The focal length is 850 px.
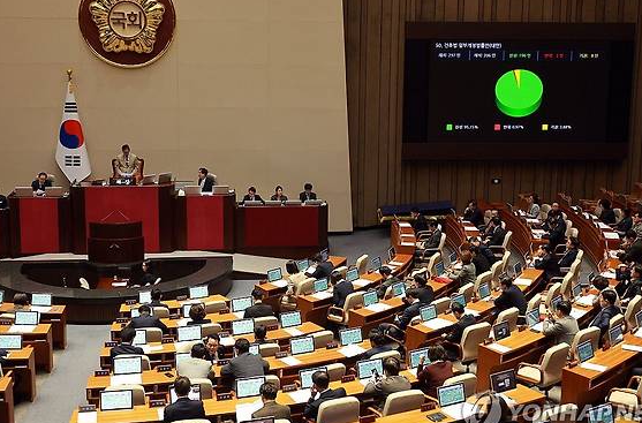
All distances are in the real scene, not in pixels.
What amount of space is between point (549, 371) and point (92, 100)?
12783mm

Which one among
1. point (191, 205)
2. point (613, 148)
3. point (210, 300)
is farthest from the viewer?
point (613, 148)

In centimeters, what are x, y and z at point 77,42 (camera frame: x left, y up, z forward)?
(533, 371, 1855)

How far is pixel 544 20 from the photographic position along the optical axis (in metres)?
20.7

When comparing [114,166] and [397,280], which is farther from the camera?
[114,166]

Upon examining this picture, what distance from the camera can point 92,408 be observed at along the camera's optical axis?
820 centimetres

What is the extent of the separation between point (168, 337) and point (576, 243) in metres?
7.15

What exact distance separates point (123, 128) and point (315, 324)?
28.0 feet

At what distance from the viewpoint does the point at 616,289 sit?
12157mm

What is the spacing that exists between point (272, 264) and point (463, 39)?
23.9ft

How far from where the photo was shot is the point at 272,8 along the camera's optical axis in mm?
18956

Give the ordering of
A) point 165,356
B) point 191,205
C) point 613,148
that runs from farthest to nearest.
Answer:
point 613,148, point 191,205, point 165,356

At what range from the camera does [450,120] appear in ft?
65.9

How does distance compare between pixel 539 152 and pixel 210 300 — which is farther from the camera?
pixel 539 152

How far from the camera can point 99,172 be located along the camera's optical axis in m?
19.2

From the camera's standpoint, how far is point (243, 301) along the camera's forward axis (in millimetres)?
12352

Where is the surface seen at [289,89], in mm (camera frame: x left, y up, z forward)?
(709, 2784, 19308)

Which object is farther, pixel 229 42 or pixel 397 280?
pixel 229 42

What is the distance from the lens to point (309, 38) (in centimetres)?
1915

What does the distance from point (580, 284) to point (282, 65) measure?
27.4ft

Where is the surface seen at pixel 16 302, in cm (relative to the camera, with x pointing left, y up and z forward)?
(422, -126, 1180)

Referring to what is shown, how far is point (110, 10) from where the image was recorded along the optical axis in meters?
18.5

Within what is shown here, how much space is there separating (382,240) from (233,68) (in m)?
5.25
